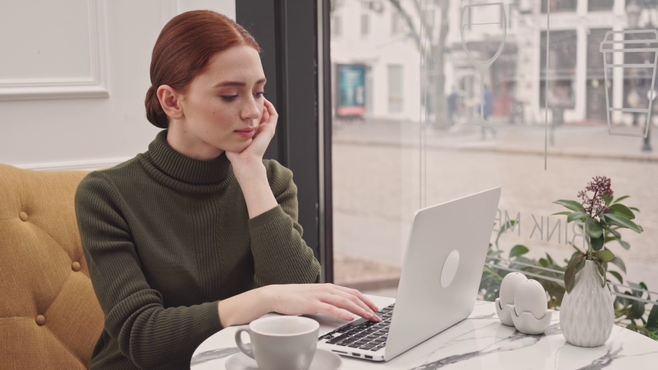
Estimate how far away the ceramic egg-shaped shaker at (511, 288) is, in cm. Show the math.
Edge pixels: (520, 272), (501, 308)
Real span: about 7.4 cm
Span in pixels = sqrt((520 - 501)^2 + (308 - 272)^2) = 41 px
Focal length: about 660 px
Distance = focal length * real span / span in pixels = 660 * 7.4 / 41 = 119.1 cm
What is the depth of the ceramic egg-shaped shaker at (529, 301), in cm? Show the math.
Edge pixels: (535, 280), (535, 318)
Real span: about 6.6 cm
Span in pixels = 318 - 280 = 38 px
Distance = focal length * real span / span in pixels = 660 * 6.6 / 38 = 114.6 cm
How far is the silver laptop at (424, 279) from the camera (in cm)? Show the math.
Edge pixels: (500, 188), (366, 359)
Real span: about 35.7 cm
Span in pixels = sqrt((500 - 366)^2 + (359 - 188)^2) = 217 px
Distance = focal length * real span / span in pixels = 660 * 35.7 / 217 = 108.6 cm
